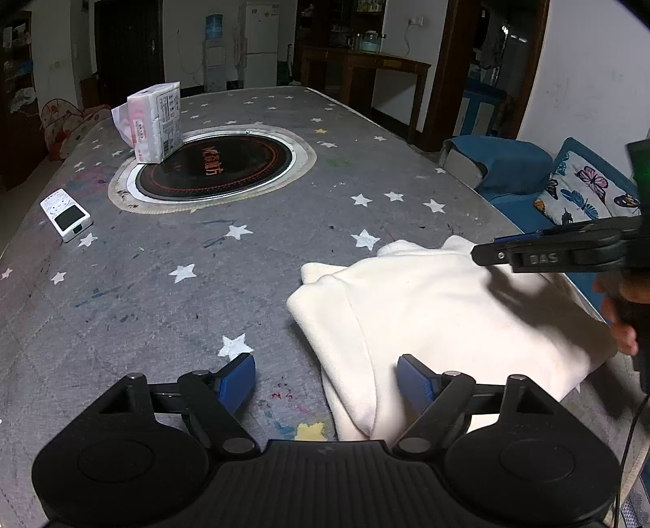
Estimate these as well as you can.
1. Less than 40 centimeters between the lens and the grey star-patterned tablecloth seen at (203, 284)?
Yes
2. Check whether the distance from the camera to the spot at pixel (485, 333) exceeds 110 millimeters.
Yes
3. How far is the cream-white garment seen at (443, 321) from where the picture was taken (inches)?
About 7.4 inches
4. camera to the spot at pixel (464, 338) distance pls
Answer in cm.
About 18.0 centimeters
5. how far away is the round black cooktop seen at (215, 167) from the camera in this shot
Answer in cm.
About 38.5 centimeters
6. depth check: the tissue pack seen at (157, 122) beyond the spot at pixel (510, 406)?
Yes
